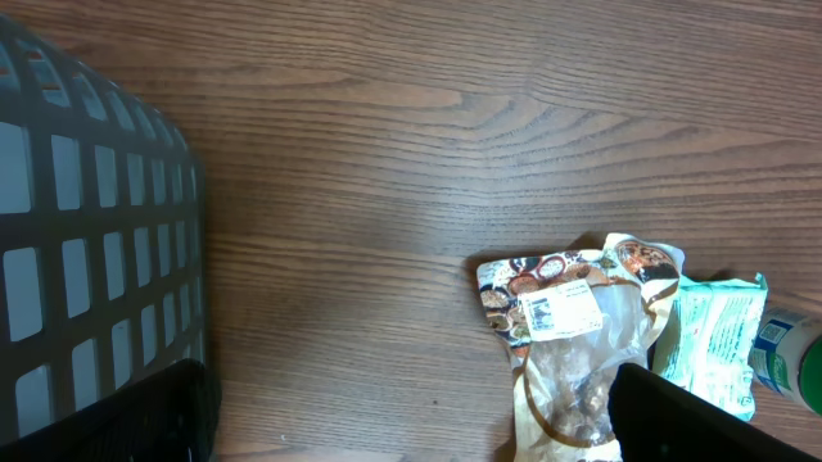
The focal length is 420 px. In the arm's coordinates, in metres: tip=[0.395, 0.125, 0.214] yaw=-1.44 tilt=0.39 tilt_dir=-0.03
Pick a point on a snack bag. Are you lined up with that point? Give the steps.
Snack bag: pixel (578, 303)
Where the gripper would land: (392, 256)
Offset right in the image ≈ 0.128 m
Offset up in the image ≈ -0.027 m
Image right, in the arm's axes = (cos(yaw), sin(yaw)) = (cos(-1.44), sin(-1.44)) = (0.130, -0.991)
Image up, in the arm's axes = (-sin(yaw), cos(yaw)) = (0.991, 0.130)
Move = offset right × image right + offset up × image up = 0.128 × (0.130, -0.991) + (-0.027) × (0.991, 0.130) = (-0.010, -0.130) m
Target = tip + move = (0.395, 0.125) + (-0.010, -0.130) = (0.385, -0.005) m
Length of the move = √((-0.010)² + (-0.130)²) = 0.130 m
Lined up (within 0.02 m)? 0.130 ≥ 0.02, so no
